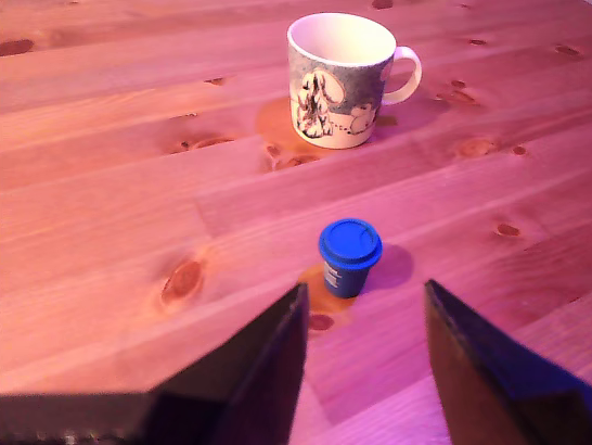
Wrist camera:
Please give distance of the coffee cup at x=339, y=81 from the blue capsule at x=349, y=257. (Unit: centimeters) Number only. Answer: 14.4
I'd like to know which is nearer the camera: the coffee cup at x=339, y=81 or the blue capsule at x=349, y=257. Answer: blue capsule
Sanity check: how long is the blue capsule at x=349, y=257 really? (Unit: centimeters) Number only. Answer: 4.9
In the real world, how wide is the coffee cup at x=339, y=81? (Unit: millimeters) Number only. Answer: 110
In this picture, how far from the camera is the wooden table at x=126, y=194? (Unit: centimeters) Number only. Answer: 34.1
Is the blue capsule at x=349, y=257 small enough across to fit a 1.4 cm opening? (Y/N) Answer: N
